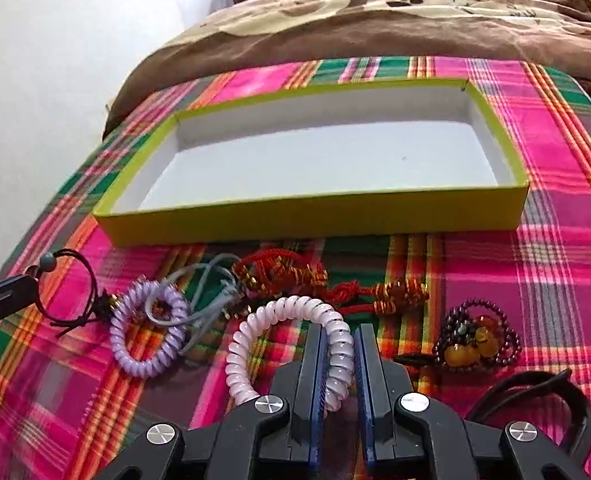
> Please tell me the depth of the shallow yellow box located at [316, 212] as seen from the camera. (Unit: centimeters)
18.5 cm
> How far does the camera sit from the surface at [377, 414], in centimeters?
7.1 cm
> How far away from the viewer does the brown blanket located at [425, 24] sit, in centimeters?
69.0 cm
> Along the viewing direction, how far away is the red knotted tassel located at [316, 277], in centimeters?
16.2 cm
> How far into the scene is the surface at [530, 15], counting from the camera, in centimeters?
72.2 cm
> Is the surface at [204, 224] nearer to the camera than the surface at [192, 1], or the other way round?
the surface at [204, 224]
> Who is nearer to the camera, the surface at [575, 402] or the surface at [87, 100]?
the surface at [575, 402]
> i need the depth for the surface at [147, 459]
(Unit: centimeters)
5.6 cm
